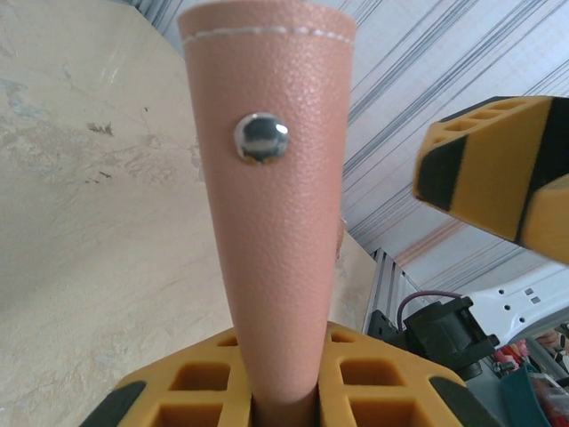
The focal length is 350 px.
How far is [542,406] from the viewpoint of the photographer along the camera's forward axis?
2.036 feet

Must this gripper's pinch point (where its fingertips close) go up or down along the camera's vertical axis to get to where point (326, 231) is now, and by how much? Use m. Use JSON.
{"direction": "up", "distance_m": 0.031}

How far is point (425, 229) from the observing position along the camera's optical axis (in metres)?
0.714

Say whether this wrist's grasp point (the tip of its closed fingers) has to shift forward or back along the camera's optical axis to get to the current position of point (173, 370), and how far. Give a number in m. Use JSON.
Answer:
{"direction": "back", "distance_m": 0.026}

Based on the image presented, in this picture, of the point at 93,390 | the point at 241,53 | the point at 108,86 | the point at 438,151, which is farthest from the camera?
the point at 108,86

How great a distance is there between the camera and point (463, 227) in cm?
68.7

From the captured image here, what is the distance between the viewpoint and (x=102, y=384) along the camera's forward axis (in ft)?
0.823

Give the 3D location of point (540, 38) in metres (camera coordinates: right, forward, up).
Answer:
(0.416, 0.550, 0.276)

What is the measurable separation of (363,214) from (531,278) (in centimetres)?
37.5

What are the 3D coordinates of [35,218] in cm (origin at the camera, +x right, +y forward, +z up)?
(-21.0, 29.3, -0.6)

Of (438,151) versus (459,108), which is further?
(459,108)

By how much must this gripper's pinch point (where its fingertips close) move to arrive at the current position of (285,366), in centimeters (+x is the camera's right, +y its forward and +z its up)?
(0.0, -3.9, 1.0)

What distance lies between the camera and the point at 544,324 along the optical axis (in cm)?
38.3

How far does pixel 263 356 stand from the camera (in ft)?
0.180

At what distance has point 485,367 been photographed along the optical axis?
73.4cm

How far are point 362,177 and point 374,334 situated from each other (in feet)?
1.072

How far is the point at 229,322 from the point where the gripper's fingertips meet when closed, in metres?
0.286

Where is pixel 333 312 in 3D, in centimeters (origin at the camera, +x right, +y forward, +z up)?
(7.6, 49.7, -14.5)

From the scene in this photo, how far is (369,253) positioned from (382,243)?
0.038 metres

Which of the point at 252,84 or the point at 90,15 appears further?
the point at 90,15

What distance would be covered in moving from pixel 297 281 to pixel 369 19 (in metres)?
0.688

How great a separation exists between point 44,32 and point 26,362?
426mm

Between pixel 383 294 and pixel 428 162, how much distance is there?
550mm

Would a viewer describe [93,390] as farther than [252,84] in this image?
Yes

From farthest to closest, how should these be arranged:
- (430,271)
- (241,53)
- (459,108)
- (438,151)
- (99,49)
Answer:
1. (430,271)
2. (459,108)
3. (99,49)
4. (438,151)
5. (241,53)

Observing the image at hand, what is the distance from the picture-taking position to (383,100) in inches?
25.82

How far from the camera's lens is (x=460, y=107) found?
2.029 ft
